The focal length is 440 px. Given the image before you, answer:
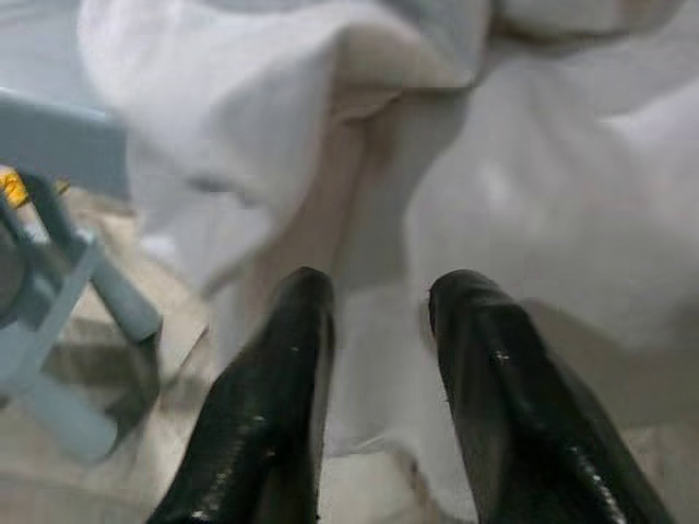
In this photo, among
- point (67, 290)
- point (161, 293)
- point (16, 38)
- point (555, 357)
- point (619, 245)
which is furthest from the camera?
point (161, 293)

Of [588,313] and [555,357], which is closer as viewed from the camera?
[555,357]

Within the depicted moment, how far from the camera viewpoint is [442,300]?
9.5 cm

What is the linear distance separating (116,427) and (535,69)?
3.134ft

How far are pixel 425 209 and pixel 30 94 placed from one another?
17.9cm

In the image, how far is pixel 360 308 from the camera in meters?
0.14

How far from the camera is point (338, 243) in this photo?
134 millimetres

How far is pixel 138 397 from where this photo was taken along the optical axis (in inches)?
34.38

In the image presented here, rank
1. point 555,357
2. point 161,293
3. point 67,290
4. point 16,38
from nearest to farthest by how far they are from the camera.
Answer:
1. point 555,357
2. point 16,38
3. point 67,290
4. point 161,293

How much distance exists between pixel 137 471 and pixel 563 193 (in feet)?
3.02

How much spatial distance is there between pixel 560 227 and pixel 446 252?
30 mm

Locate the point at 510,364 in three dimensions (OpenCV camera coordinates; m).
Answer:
(0.024, 0.016, 0.065)

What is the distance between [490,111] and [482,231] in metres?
0.03

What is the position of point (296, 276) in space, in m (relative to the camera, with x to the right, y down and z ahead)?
(-0.011, 0.004, 0.088)

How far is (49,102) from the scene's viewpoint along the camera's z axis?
0.18 metres

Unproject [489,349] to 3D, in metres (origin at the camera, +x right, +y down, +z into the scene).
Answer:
(0.022, 0.014, 0.068)

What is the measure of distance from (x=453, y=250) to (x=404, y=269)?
16mm

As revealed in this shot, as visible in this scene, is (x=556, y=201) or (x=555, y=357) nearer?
(x=555, y=357)

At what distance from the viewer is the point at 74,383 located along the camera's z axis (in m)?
0.89

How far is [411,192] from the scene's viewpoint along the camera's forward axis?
0.13 m

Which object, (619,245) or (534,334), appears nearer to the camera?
(534,334)

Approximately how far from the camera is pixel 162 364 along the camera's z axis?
36.09 inches

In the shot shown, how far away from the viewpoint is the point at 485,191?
0.12 metres
